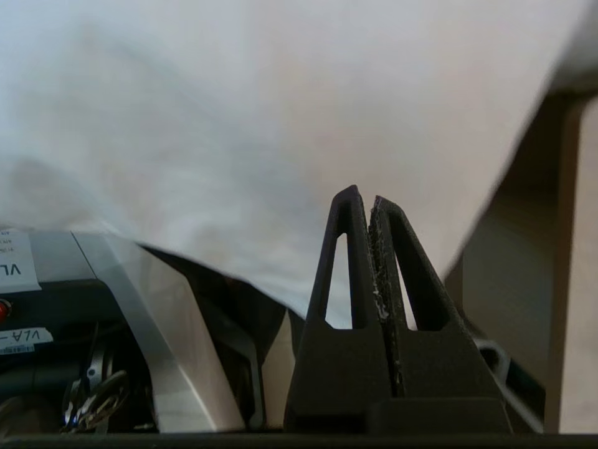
Q: How far away does pixel (526,338) sit from the point where this was shot?
1. 52.9 centimetres
2. 95.1 centimetres
3. 29.4 centimetres
A: 1. 52.9 centimetres
Q: What is the distance between pixel (104,341) and pixel (164,374), measured point to point?
1. 2.0 centimetres
2. 4.3 centimetres
3. 1.0 centimetres
4. 9.0 centimetres
A: 4. 9.0 centimetres
Q: Which is at a greater distance from the camera, pixel (574,193) or pixel (588,85)?
1. pixel (574,193)
2. pixel (588,85)
A: 2. pixel (588,85)
Q: What is the depth separation between pixel (585,118) and pixel (10,338), the farther of the two?
1. 18.0 centimetres
2. 11.0 centimetres
3. 29.5 centimetres
4. 48.5 centimetres
A: 3. 29.5 centimetres
Q: Camera-to-pixel (164,374) range?
1. 87.4 centimetres
2. 131.9 centimetres
3. 199.1 centimetres
4. 57.9 centimetres
A: 4. 57.9 centimetres
Q: what depth is pixel (104,341) at
1. 56.0 centimetres
2. 162.1 centimetres
3. 95.3 centimetres
A: 1. 56.0 centimetres
